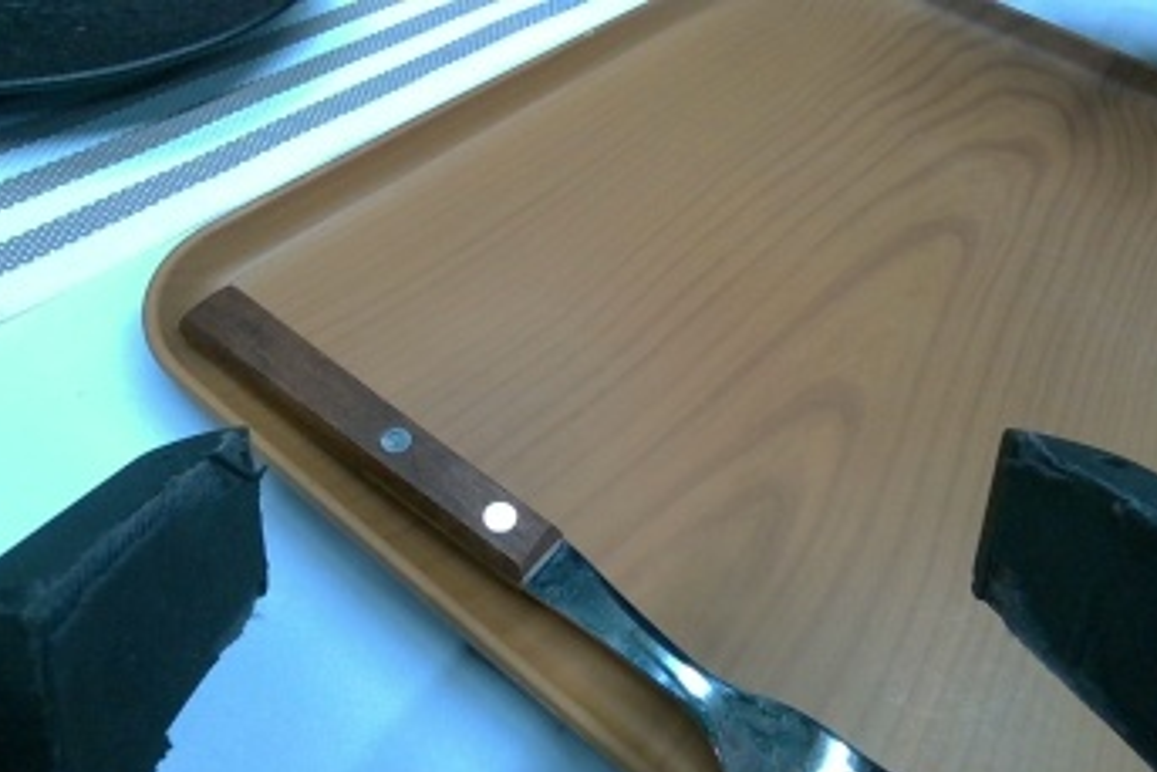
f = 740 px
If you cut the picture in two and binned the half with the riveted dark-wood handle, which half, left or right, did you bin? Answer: left
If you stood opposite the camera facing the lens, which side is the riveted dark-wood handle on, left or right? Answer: right
